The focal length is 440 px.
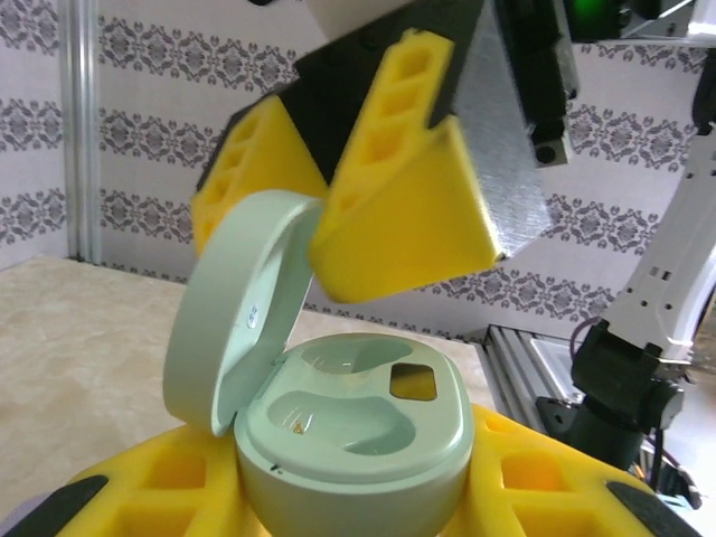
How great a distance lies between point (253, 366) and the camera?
0.084 meters

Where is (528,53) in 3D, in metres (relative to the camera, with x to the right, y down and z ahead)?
(0.051, -0.063, 0.125)

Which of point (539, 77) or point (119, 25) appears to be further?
point (119, 25)

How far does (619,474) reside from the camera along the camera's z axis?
6.4cm

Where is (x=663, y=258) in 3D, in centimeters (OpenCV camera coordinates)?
(27.4, -1.2, 38.1)

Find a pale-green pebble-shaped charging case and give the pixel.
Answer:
(352,446)

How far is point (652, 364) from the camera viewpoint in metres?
0.376

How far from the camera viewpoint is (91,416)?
0.400 meters

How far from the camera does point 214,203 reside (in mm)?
130

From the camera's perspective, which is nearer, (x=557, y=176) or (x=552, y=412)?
(x=552, y=412)

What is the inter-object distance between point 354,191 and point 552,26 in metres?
0.082

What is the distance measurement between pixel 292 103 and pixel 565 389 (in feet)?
1.937

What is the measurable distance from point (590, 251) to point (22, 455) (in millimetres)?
759

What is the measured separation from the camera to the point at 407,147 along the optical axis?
8.5cm

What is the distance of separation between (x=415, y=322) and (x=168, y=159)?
0.501m

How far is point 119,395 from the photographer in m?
0.432

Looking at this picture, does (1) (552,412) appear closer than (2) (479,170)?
No

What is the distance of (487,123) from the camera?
92 millimetres
